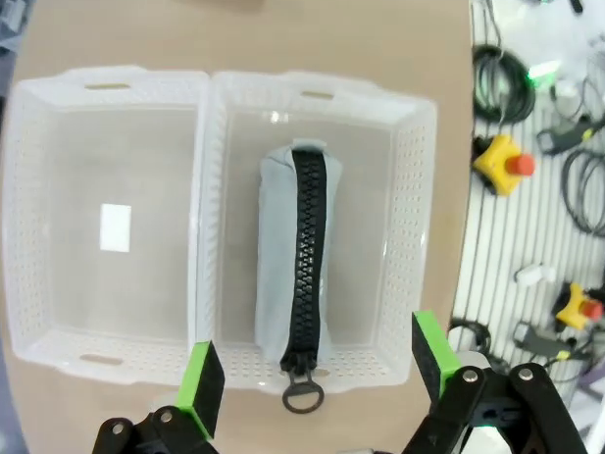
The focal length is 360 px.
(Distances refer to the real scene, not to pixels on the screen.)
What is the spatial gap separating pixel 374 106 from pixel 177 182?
22.1 cm

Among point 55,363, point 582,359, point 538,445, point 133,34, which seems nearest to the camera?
point 538,445

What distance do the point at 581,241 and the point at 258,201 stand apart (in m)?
0.701

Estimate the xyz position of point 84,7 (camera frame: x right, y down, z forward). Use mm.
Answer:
(-273, -280, 327)

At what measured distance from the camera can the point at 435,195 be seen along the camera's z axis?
0.431 meters

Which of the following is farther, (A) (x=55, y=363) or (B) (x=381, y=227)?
(B) (x=381, y=227)

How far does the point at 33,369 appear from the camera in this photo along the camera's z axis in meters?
0.327

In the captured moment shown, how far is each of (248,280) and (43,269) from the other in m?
0.245

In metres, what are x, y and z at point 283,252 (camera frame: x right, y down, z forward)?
(-0.018, 0.025, 0.348)

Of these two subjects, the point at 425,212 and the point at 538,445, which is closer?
the point at 538,445

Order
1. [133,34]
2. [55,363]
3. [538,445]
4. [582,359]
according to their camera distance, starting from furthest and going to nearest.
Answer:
1. [582,359]
2. [133,34]
3. [55,363]
4. [538,445]

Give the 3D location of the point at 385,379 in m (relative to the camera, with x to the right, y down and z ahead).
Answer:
(0.086, 0.157, 0.336)

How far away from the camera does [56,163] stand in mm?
332

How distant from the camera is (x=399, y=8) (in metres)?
0.406

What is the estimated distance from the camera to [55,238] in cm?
33.5

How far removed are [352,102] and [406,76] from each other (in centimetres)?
13.8

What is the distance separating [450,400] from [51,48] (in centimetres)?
50.4

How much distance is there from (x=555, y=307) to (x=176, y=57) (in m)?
0.807

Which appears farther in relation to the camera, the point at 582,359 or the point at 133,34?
the point at 582,359

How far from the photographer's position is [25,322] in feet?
0.990

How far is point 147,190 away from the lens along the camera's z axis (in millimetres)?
359

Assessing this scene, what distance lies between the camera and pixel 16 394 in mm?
319

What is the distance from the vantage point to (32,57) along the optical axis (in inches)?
12.43
